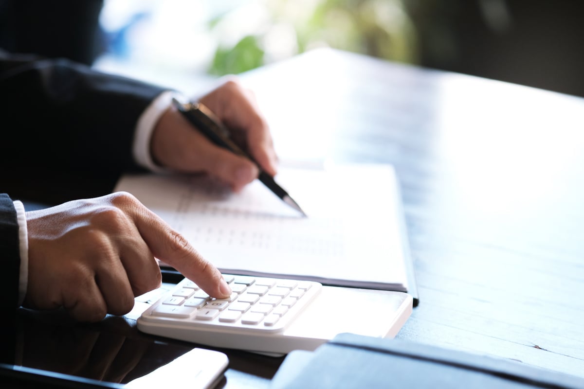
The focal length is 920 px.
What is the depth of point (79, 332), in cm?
42.5
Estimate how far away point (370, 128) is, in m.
0.765
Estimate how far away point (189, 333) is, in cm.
42.6
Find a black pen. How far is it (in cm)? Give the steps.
Location: (225, 142)
Opposite edges: (173, 98), (305, 215)
Apparent span = √((305 − 173)² + (215 − 98)²) = 176 px
Physical span ≈ 12.0 cm
Depth = focal length × physical span / apparent span = 920 × 12.0 / 176 = 62.7 cm
